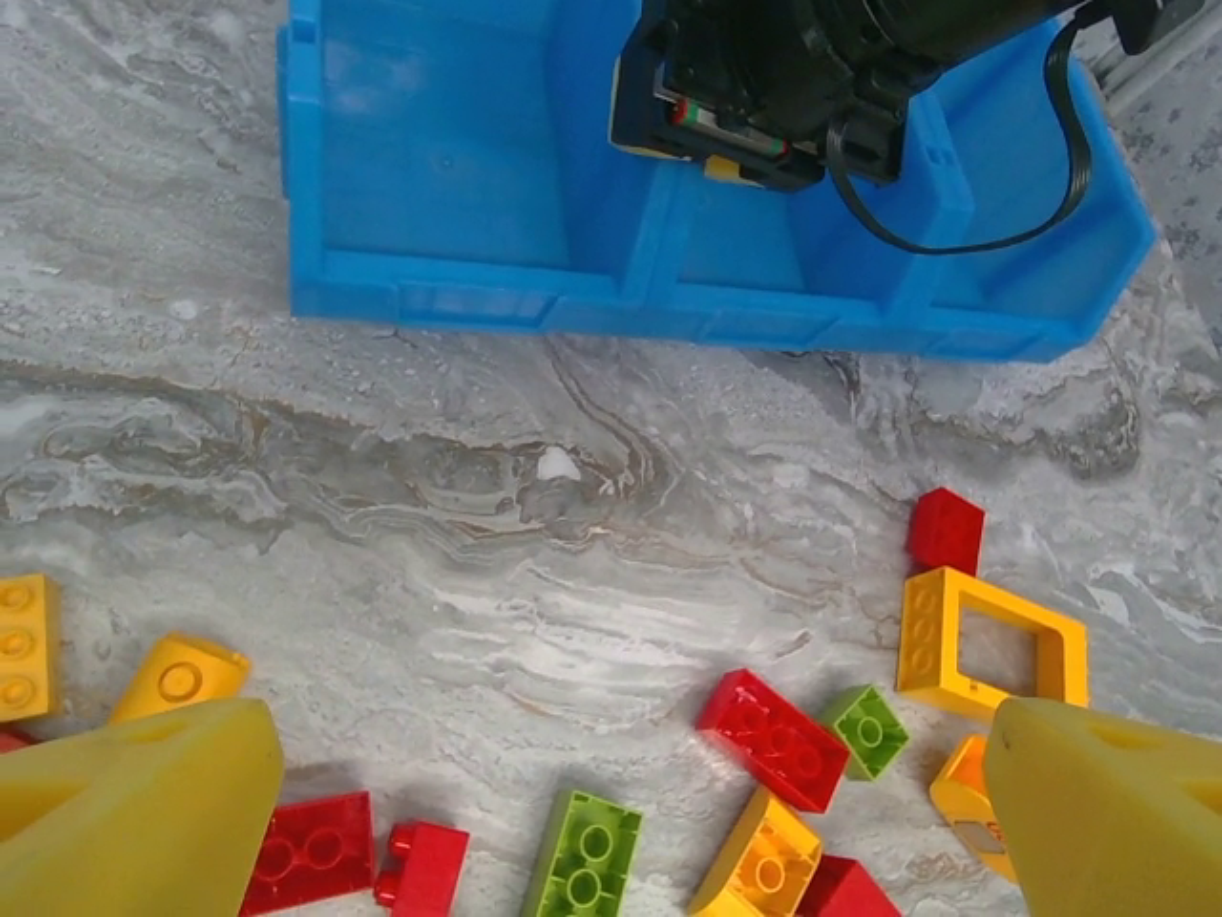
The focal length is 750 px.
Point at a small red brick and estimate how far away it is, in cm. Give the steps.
Position in the image: (946, 530)
Edges: (945, 488), (945, 566)
Span in pixels = 566 − 488 = 78 px
Physical span ≈ 4.4 cm
Depth = focal length × physical span ÷ span in pixels = 750 × 4.4 ÷ 78 = 42.3 cm
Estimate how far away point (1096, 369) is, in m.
0.546
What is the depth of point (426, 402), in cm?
35.2
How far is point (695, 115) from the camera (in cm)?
23.8
